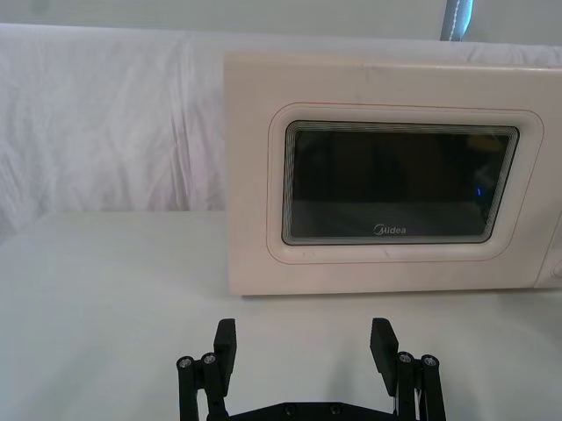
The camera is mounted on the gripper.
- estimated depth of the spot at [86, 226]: 55.7 centimetres
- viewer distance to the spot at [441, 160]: 33.6 centimetres
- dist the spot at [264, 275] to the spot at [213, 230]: 22.1 centimetres
